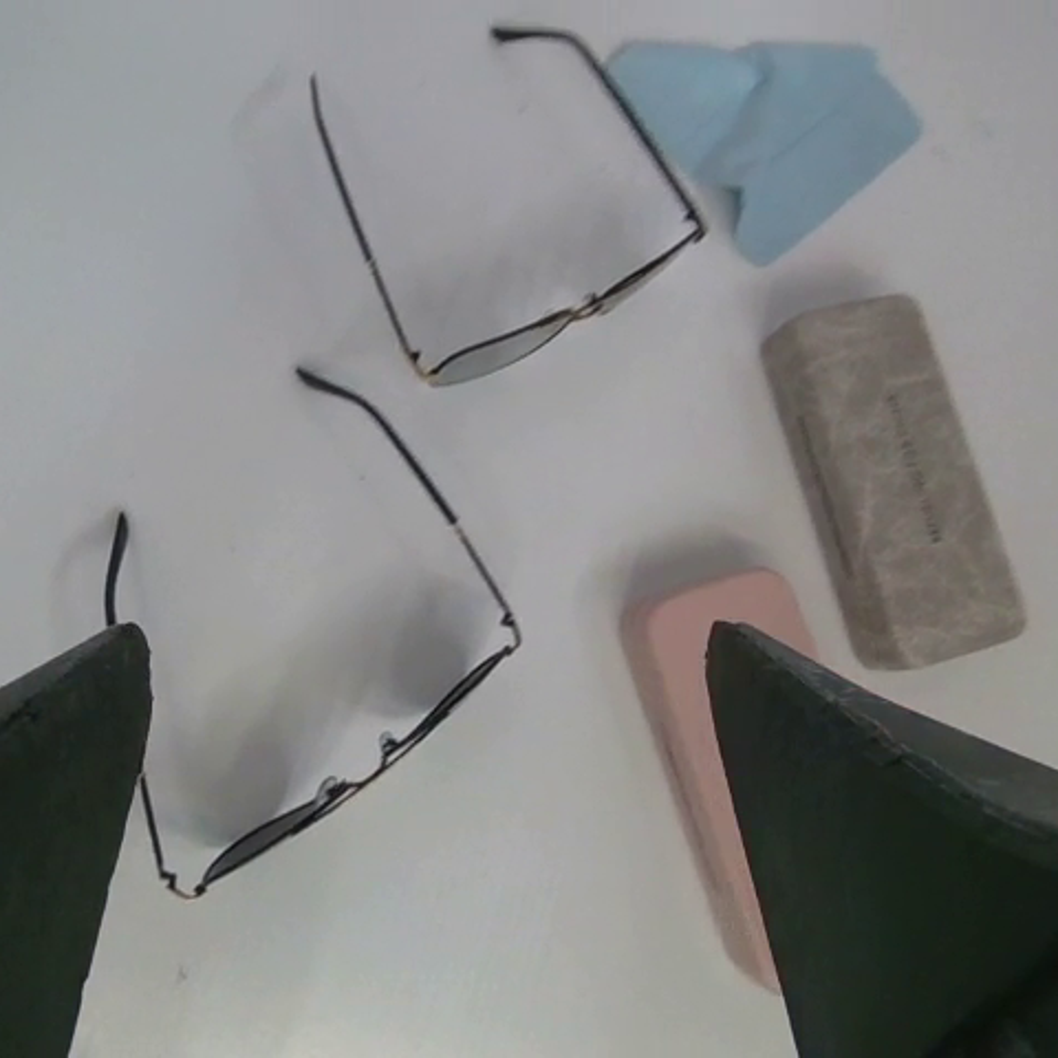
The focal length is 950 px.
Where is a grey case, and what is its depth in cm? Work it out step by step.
Pixel: (851, 364)
Edges: (836, 306), (948, 657)
Size in the image = √((948 - 836)² + (657 - 306)²) = 368 px
True size ≈ 15.6 cm
Depth = focal length · true size / size in the image = 950 · 15.6 / 368 = 40.3 cm
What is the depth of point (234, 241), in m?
0.404
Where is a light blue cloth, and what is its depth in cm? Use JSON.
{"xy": [781, 120], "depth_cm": 46.5}
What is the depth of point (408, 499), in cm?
39.7
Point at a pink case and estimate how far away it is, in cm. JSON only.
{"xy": [741, 600], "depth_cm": 38.4}
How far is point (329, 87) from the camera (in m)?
0.425
